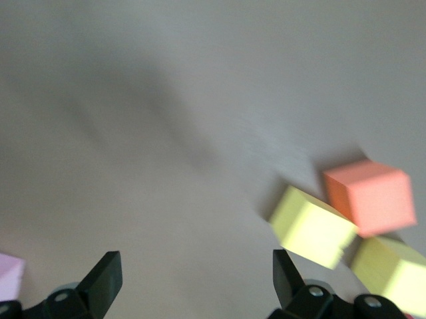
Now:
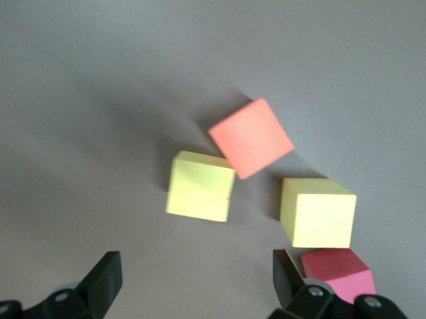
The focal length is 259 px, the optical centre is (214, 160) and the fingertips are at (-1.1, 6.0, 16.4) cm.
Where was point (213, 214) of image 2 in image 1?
[322, 258]
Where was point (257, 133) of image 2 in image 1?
[388, 201]
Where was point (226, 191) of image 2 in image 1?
[342, 241]
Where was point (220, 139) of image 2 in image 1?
[354, 196]
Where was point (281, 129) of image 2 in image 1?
[410, 203]
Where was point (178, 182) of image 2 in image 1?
[301, 220]
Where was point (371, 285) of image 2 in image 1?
out of view
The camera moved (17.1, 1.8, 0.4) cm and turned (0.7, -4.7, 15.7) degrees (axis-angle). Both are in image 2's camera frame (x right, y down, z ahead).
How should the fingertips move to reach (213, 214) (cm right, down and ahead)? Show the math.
Match in image 1: (322, 258)
Lens distortion: small
Corrected for the turn = (322, 258) rotated by (-0.7, 4.7, -15.7) degrees = (373, 228)
Shift in x = 373 - 213 = 160 px
Pixels from centre = 373 - 214 = 159 px
Depth = (focal length · move right - pixels from centre · move ahead) / shift = (259 · 17.1 - 159 · 0.4) / 160 = (4428.9 - 63.6) / 160 = 4365.3 / 160 = 27.3 cm
Right of the camera = (x - centre x) · depth / focal length = (213 - 214) · 27.3 / 259 = -0.1 cm
Down from the camera = (y - centre y) · depth / focal length = (214 - 160) · 27.3 / 259 = 5.7 cm
From the fingertips = (right, down, depth) - fingertips = (-0.1, 5.7, 27.3) - (-1.1, 6.0, 16.4) = (1.0, -0.3, 10.9) cm
Between the fingers? no
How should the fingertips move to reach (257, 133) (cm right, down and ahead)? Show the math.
Match in image 1: (388, 201)
Lens distortion: small
Corrected for the turn = (388, 201) rotated by (-0.7, 4.7, -15.7) degrees = (426, 152)
Shift in x = 426 - 257 = 169 px
Pixels from centre = 426 - 214 = 212 px
Depth = (focal length · move right - pixels from centre · move ahead) / shift = (259 · 17.1 - 212 · 0.4) / 169 = (4428.9 - 84.8) / 169 = 4344.1 / 169 = 25.7 cm
Right of the camera = (x - centre x) · depth / focal length = (257 - 214) · 25.7 / 259 = 4.3 cm
Down from the camera = (y - centre y) · depth / focal length = (133 - 160) · 25.7 / 259 = -2.7 cm
From the fingertips = (right, down, depth) - fingertips = (4.3, -2.7, 25.7) - (-1.1, 6.0, 16.4) = (5.4, -8.7, 9.3) cm
Between the fingers? no
